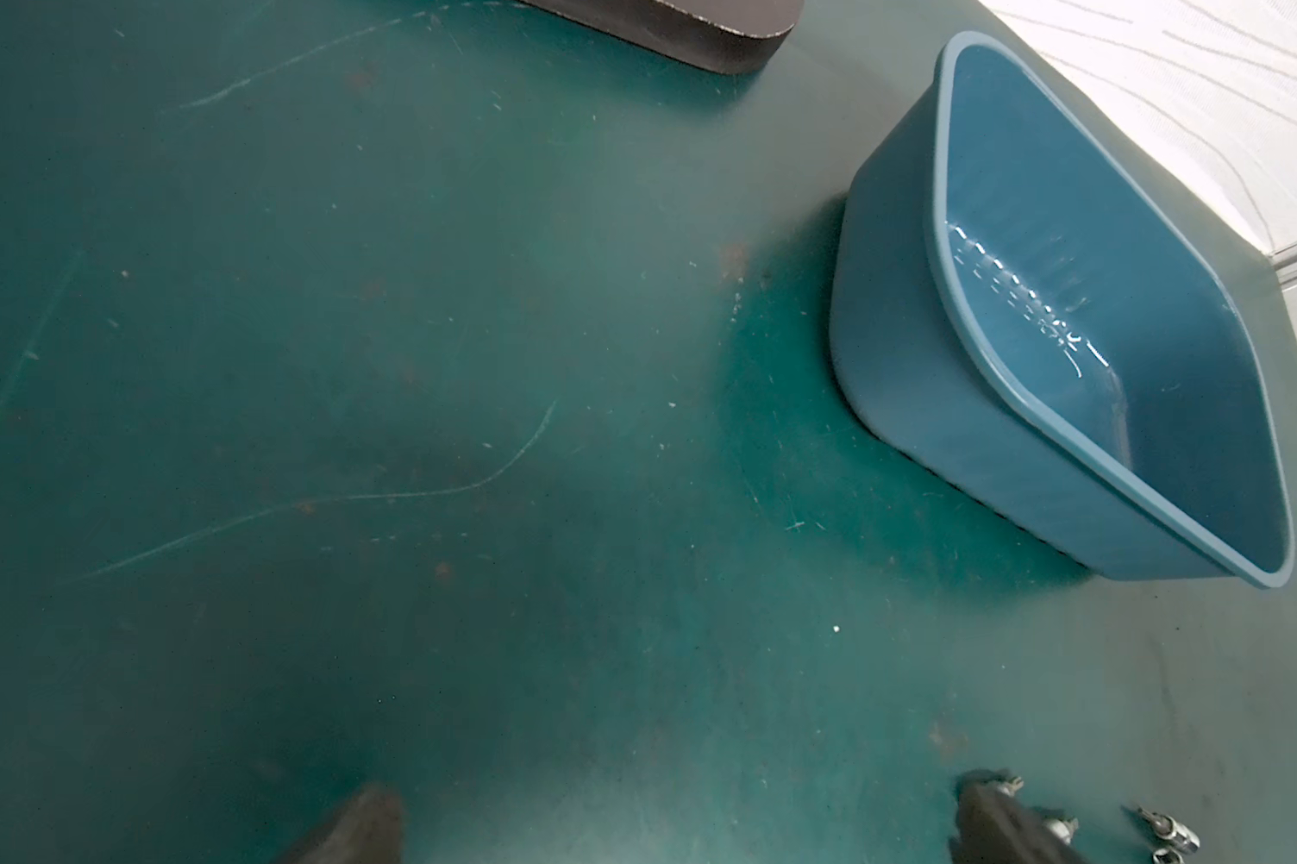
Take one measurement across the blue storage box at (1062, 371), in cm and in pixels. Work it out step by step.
Actual size ≈ 22.2 cm
Opposite edges: (868, 160), (1260, 586)
Apparent size = √((1260 - 868)² + (586 - 160)²) = 579 px
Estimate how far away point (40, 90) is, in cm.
12.5
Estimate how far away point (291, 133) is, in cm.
14.9
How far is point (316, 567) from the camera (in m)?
0.129
